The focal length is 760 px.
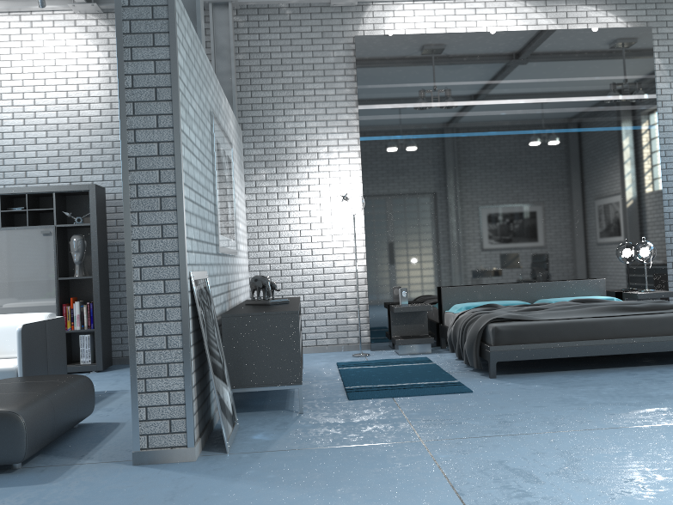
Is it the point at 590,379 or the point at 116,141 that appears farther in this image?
the point at 116,141

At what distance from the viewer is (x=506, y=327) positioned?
6.11 metres

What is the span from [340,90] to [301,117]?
54 centimetres

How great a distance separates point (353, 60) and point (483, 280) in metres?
2.87

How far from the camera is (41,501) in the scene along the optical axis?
11.2 ft

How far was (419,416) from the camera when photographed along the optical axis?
4.78 m

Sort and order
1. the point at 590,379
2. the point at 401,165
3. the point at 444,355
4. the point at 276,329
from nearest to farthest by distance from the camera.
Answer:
the point at 276,329 < the point at 590,379 < the point at 444,355 < the point at 401,165

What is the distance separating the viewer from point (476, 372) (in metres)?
6.45

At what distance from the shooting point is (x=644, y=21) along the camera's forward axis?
8721mm

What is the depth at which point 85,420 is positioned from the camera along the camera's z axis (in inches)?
207

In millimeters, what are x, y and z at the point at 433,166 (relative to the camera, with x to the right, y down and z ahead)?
(1080, -961, 8432)

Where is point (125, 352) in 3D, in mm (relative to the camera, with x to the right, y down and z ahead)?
(-2307, 1092, 8402)

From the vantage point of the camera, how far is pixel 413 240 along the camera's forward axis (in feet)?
27.6

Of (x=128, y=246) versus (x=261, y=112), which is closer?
(x=128, y=246)

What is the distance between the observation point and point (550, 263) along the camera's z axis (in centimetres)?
847

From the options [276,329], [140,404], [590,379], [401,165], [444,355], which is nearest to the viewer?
[140,404]

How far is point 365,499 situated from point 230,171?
4045 mm

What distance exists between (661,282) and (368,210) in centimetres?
341

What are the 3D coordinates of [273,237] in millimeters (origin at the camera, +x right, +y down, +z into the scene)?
(-696, -168, 8493)

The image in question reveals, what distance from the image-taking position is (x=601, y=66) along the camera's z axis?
28.0 ft

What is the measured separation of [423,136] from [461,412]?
4295 millimetres

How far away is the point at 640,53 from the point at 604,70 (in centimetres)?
47

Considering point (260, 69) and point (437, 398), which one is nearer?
point (437, 398)
